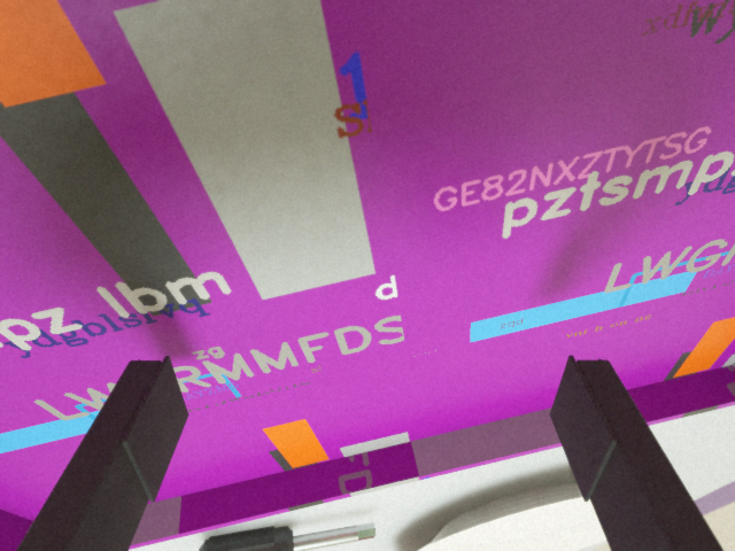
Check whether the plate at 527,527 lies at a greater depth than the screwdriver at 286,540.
yep
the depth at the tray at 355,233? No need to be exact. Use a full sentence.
The tray at 355,233 has a depth from the camera of 0.10 m.
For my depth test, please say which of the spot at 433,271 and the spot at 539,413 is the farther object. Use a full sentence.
Of the pair the spot at 433,271 and the spot at 539,413, the one farther out is the spot at 539,413.
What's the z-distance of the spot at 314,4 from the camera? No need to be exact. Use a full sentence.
The spot at 314,4 is at a depth of 0.07 m.
